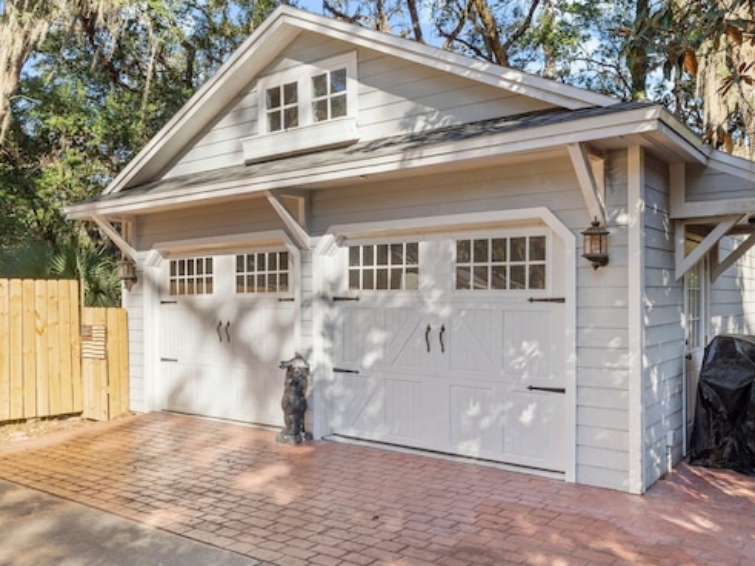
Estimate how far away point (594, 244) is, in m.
4.703
